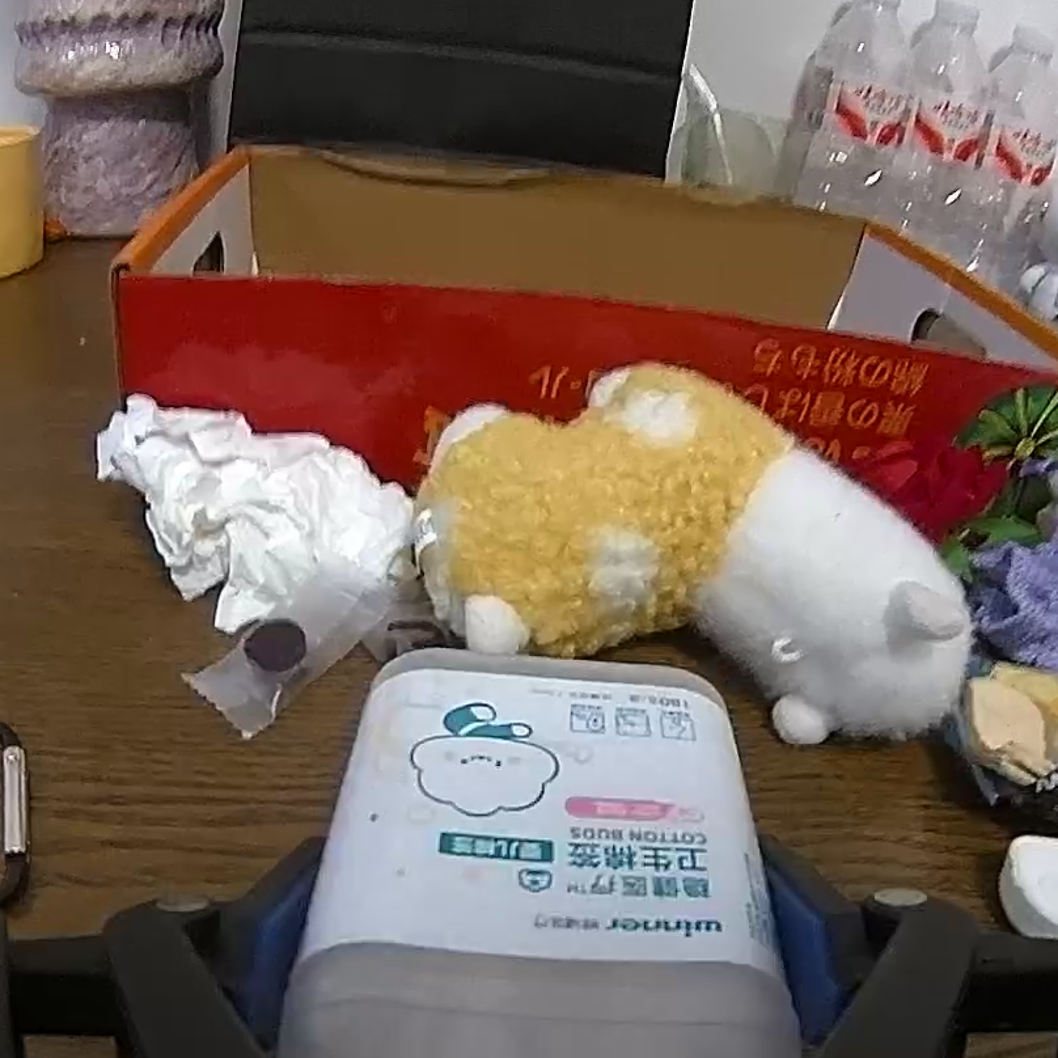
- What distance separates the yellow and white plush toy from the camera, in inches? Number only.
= 8.7
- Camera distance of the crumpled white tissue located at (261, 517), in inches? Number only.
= 9.0
